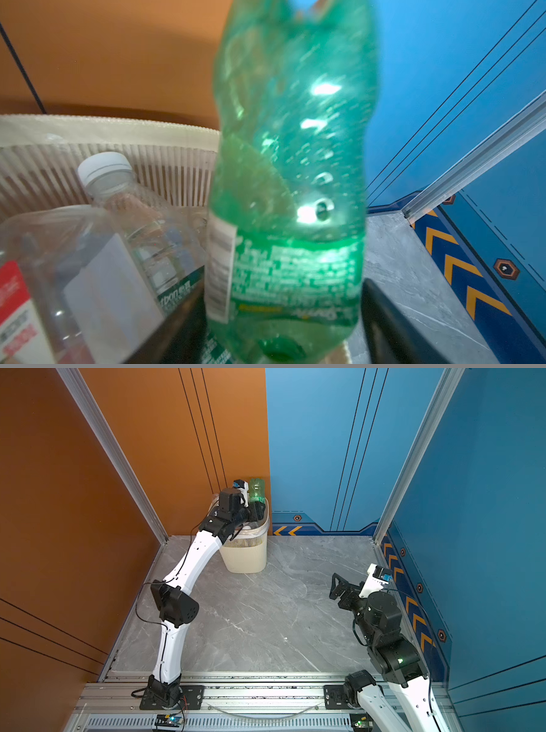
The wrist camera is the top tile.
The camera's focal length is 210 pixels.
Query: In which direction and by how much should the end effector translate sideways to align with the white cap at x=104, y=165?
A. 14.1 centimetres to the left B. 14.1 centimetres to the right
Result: A
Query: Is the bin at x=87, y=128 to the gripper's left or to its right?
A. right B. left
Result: B
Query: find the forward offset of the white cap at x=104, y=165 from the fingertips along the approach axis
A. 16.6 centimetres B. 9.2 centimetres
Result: B
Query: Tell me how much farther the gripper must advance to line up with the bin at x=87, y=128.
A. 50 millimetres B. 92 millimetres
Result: B
